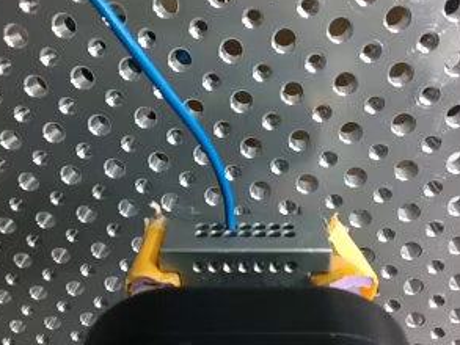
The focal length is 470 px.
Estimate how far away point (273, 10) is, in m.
0.17
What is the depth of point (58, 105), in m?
0.19
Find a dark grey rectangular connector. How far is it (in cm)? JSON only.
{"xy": [266, 254], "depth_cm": 12.0}
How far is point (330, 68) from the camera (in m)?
0.18
